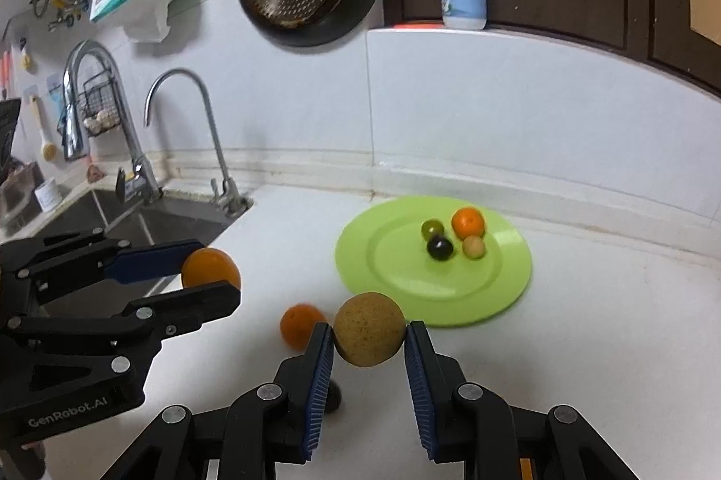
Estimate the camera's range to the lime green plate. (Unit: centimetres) 37
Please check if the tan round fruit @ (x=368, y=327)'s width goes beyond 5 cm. No
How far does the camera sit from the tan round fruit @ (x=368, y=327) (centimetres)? 11
